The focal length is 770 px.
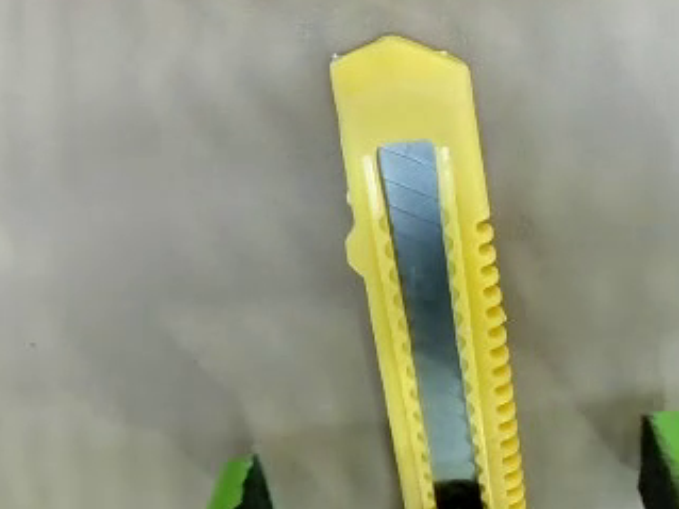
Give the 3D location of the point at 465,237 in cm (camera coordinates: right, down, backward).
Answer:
(2.1, -0.3, -12.8)

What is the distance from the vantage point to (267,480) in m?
0.151

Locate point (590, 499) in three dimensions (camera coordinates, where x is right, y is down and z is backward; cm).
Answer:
(5.3, 5.3, -15.4)

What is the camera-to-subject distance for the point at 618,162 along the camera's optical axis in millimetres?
128

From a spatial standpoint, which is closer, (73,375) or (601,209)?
(601,209)

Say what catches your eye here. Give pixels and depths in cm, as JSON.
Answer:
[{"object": "slim yellow-and-black utility knife", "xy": [437, 337], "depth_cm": 13.5}]

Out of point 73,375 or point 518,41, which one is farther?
point 73,375

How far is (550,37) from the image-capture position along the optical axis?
121mm

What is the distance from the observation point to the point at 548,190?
0.429 feet

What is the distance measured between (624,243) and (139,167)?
3.52 inches

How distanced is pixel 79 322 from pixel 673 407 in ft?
0.398

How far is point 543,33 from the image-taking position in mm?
121

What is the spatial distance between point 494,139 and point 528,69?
0.53 inches

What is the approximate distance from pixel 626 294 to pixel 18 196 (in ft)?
0.386

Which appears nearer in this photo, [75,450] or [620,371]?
[620,371]

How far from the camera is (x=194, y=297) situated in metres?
0.145

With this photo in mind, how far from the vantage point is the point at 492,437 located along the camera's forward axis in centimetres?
14.0

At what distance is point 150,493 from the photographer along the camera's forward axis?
16.4 cm
